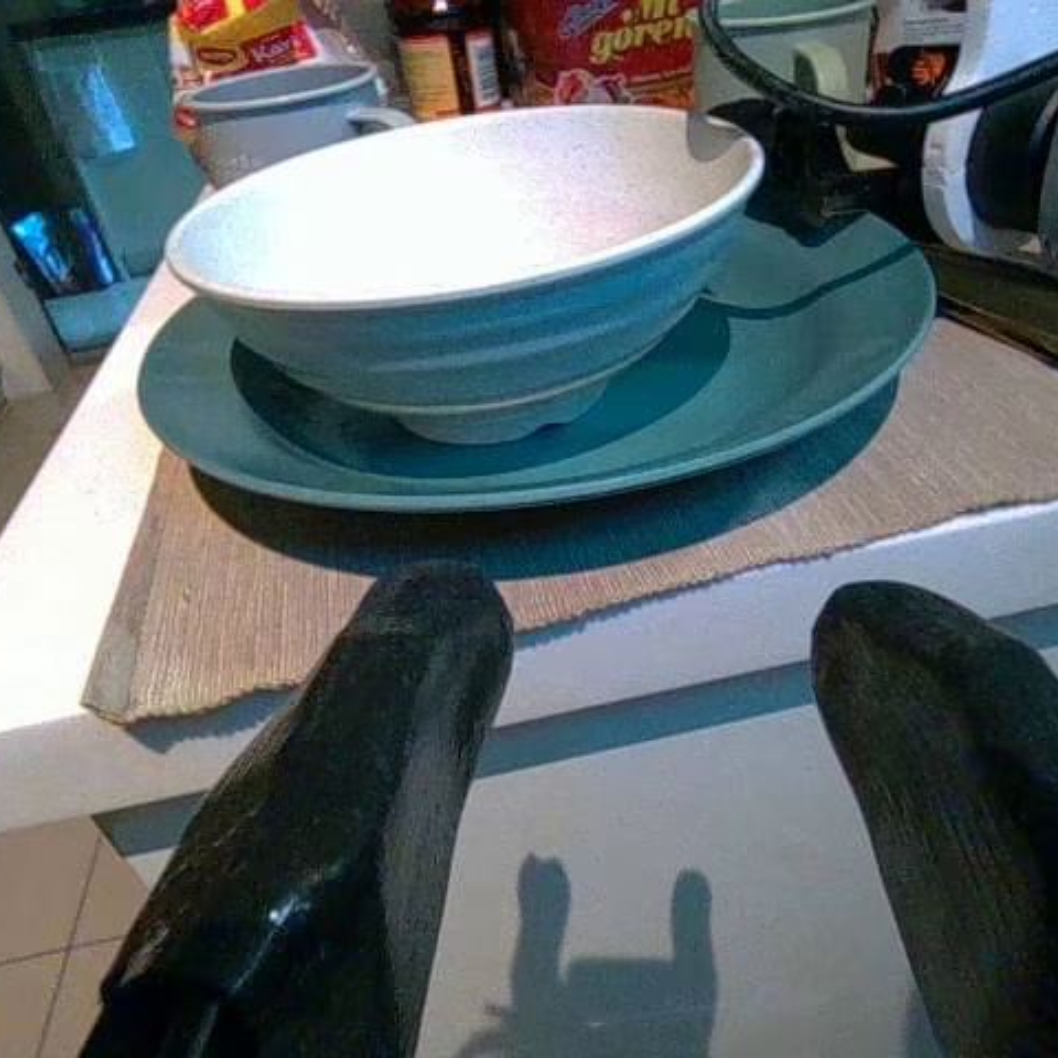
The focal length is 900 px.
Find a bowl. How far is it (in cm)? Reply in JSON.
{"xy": [479, 298], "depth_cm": 17.6}
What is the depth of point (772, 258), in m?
0.298
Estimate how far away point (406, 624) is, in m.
0.082
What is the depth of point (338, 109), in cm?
35.7
